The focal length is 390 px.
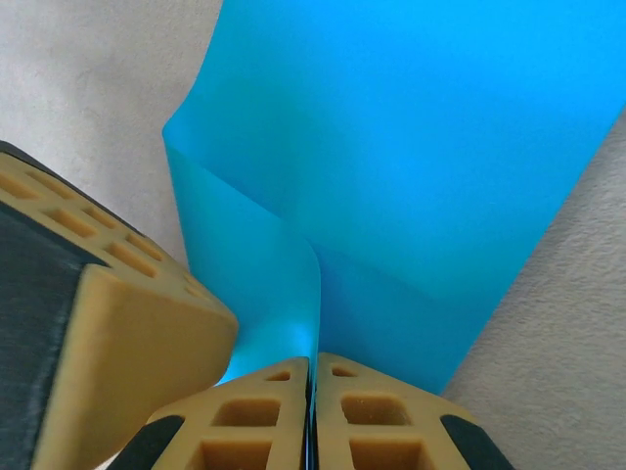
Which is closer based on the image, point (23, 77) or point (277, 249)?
point (277, 249)

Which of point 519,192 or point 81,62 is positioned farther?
point 81,62

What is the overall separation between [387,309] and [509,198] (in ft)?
0.109

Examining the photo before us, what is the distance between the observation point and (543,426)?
0.230 ft

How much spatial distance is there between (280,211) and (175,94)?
0.055m

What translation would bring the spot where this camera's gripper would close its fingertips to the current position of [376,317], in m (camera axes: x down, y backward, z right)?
(-0.015, 0.009, 0.014)

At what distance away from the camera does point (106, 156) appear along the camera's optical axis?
14.0 cm

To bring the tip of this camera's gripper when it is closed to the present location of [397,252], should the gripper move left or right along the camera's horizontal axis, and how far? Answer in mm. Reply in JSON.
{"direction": "right", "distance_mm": 18}

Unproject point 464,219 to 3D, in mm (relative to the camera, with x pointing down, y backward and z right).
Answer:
(-2, -75, 30)

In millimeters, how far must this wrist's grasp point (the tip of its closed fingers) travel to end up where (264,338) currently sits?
16

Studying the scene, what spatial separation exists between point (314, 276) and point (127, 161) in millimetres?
84

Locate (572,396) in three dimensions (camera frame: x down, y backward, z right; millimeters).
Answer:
(29, -68, 46)

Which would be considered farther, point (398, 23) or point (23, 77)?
point (23, 77)

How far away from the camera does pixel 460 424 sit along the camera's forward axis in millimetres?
61

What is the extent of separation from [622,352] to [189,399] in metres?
0.075

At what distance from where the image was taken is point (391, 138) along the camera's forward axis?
81mm

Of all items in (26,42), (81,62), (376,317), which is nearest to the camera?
(376,317)

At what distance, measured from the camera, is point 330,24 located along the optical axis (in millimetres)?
86

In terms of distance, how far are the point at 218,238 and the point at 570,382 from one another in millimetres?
87

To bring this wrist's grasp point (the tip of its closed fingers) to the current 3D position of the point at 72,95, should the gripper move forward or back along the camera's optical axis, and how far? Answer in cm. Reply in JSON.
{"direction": "forward", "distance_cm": 5.6}

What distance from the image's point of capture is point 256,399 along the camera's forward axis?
0.234 ft

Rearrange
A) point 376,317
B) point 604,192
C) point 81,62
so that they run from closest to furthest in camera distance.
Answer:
point 604,192, point 376,317, point 81,62

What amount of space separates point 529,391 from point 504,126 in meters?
0.049

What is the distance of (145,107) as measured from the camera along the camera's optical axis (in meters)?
0.127

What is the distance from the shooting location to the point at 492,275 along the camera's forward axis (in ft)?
0.239

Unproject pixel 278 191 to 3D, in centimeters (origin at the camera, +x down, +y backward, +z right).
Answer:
(-1.0, -9.8, -0.8)

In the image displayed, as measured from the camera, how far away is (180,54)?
117 mm
